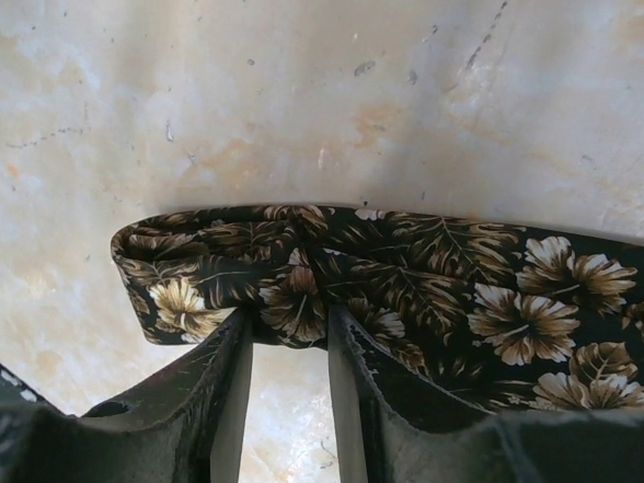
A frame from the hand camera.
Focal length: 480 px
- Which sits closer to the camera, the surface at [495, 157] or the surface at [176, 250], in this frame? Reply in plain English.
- Should be the surface at [495, 157].
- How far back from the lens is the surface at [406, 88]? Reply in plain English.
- 12.3 centimetres, roughly.
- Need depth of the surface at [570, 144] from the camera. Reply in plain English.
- Approximately 11.2 centimetres.
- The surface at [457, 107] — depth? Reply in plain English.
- Around 11.9 centimetres.
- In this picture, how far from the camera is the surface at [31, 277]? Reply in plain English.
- It's roughly 22.0 centimetres from the lens.
